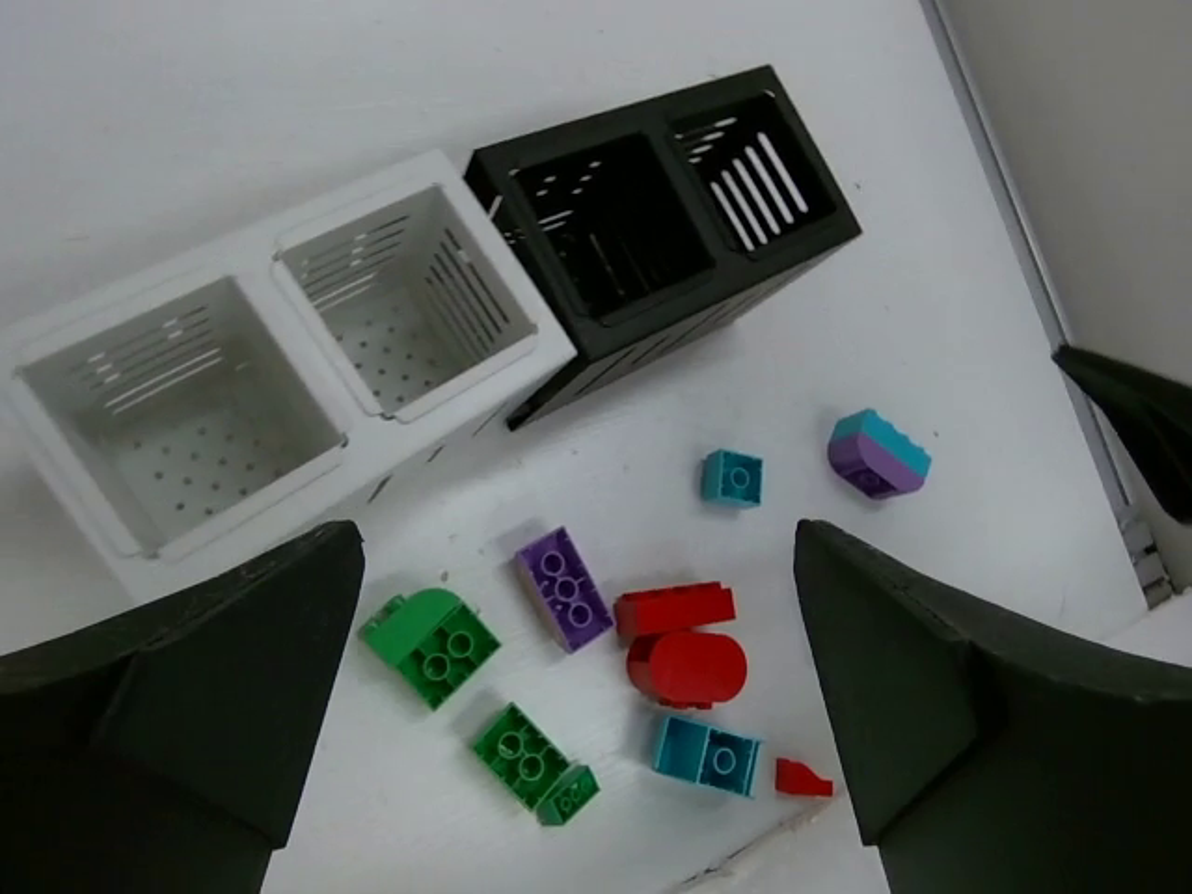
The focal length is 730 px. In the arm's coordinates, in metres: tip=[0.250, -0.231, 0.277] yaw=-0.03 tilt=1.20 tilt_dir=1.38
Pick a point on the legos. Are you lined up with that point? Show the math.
Legos: at (680, 663)
Going straight down, the gripper lands at: (408, 611)
Offset right in the picture ≈ 0.151 m
Offset up in the picture ≈ -0.025 m
Picture right, in the arm's axes = (cos(yaw), sin(yaw)) = (cos(-0.03), sin(-0.03)) = (1.000, -0.030)
Picture up, in the arm's axes = (-sin(yaw), cos(yaw)) = (0.030, 1.000)
Move = offset right · picture right + offset up · picture up = 0.151 · (1.000, -0.030) + (-0.025) · (0.030, 1.000) = (0.150, -0.030) m
Target = tip + move = (0.250, -0.231) + (0.150, -0.030) = (0.400, -0.261) m
Length of the move = √(0.150² + (-0.030)²) = 0.153 m
Lined up (within 0.02 m)? 0.153 ≥ 0.02, so no
